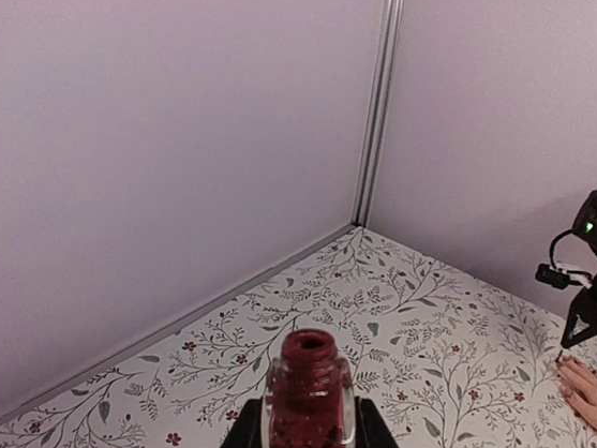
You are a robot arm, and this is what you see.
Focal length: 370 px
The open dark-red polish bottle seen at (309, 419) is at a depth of 8 centimeters.
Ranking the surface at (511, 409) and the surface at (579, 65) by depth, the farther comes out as the surface at (579, 65).
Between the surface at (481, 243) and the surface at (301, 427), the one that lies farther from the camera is the surface at (481, 243).
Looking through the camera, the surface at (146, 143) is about 40 centimeters away.
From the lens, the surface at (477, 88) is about 62 centimeters away.
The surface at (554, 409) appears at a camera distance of 38 centimeters.
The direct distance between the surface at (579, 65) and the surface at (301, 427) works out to 72 centimeters.
